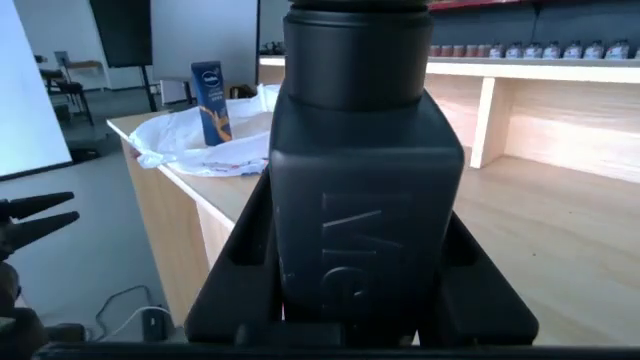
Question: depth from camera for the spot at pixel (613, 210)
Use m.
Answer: 0.371 meters.

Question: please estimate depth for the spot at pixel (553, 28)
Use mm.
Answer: 1707 millimeters.

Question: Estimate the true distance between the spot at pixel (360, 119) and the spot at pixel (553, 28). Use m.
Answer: 2.206 meters.

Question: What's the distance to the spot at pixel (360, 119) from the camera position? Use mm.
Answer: 66 millimeters.

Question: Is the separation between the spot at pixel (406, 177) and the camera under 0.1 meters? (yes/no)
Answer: Yes.

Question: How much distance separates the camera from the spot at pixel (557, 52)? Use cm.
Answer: 160.8 centimeters.

